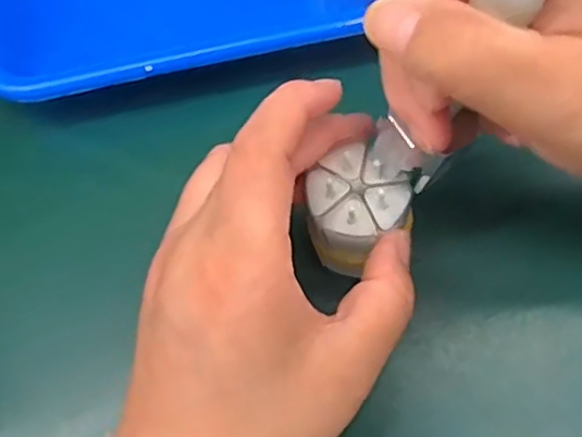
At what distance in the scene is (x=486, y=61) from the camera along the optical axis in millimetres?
166

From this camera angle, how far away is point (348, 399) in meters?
0.212

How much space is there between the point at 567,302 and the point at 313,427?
5.69 inches

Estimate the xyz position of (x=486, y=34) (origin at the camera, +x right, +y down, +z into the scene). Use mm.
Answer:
(50, -46, 165)

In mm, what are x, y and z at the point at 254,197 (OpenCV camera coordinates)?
(-10, -6, 202)

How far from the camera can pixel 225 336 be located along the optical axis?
7.75 inches

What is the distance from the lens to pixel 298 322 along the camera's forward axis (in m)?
0.205

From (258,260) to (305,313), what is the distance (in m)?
0.024

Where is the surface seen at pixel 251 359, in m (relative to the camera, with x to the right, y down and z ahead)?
(-0.010, 0.041, 0.199)

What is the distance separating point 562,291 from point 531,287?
0.047ft

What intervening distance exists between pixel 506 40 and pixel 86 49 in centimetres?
22.9

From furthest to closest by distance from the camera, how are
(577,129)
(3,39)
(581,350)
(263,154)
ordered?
1. (3,39)
2. (581,350)
3. (263,154)
4. (577,129)

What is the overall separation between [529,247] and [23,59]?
0.799 ft

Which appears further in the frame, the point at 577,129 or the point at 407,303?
the point at 407,303

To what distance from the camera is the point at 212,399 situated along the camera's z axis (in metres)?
0.201

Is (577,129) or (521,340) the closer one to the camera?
(577,129)

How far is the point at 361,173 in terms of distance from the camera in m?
0.245

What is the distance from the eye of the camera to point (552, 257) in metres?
0.290

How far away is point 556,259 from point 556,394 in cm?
5.9

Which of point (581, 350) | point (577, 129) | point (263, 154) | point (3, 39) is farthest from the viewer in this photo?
point (3, 39)

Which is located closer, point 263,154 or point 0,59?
point 263,154

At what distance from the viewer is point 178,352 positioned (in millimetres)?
205

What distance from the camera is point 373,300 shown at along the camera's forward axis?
220 millimetres
